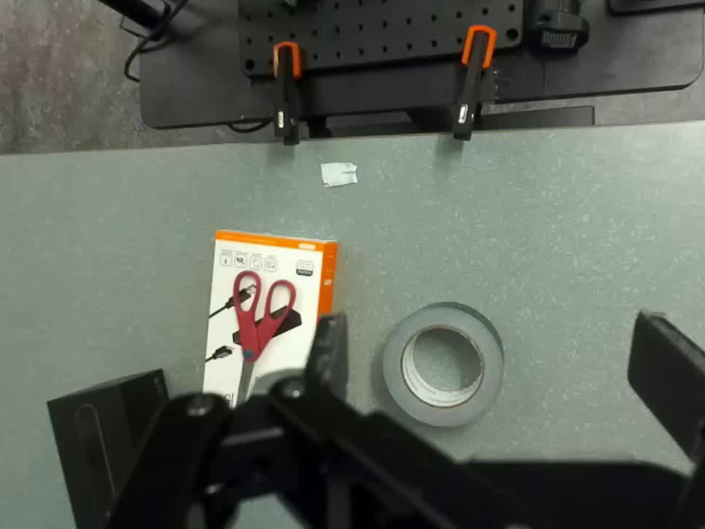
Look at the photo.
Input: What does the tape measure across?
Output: The true width of the tape is 11.9 centimeters.
